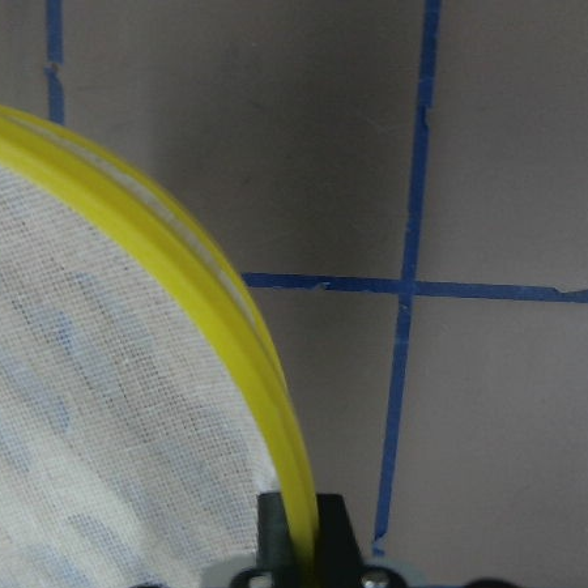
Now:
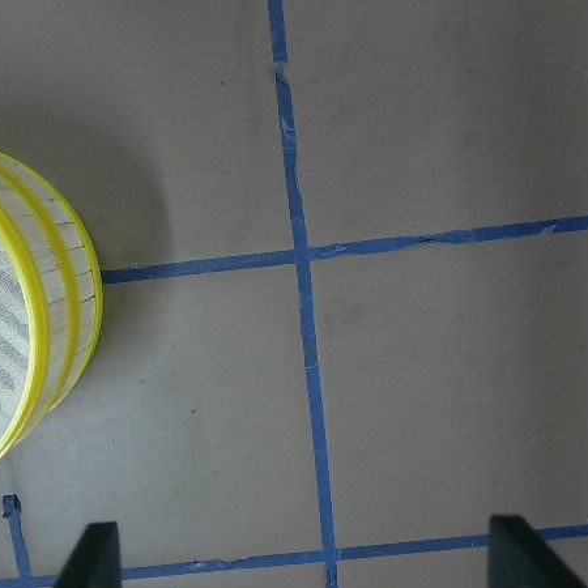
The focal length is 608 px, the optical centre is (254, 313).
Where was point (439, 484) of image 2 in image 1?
hidden
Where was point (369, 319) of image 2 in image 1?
hidden
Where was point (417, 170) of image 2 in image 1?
[191, 202]
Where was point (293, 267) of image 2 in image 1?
hidden
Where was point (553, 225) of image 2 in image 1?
[327, 282]
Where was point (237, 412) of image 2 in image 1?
out of view
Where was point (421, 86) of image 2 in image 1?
[204, 114]
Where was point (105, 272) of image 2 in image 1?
out of view
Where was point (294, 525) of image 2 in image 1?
hidden
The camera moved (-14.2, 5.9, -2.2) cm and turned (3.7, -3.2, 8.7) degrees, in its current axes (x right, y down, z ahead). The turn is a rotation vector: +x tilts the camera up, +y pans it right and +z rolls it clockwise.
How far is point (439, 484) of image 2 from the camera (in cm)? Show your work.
Match in image 1: hidden, so can't triangulate
Depth ≈ 46.6 cm
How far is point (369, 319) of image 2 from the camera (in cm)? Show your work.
Match in image 1: hidden, so can't triangulate
Depth ≈ 44.5 cm
